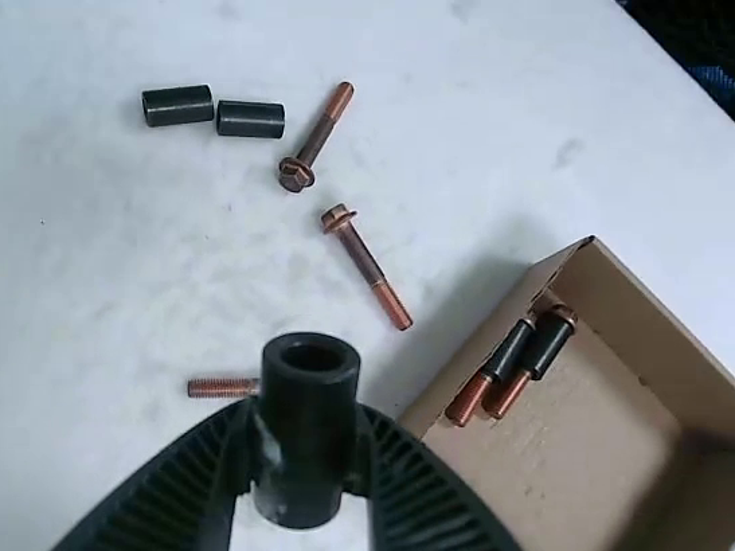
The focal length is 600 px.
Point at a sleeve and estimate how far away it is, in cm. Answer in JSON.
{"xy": [309, 380], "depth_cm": 11.1}
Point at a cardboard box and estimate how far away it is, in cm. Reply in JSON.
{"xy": [591, 468], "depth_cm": 32.9}
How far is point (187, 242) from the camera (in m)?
0.30
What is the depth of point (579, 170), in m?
0.37
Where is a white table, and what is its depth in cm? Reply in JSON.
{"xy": [42, 266], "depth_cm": 28.2}
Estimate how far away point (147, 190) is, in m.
0.30
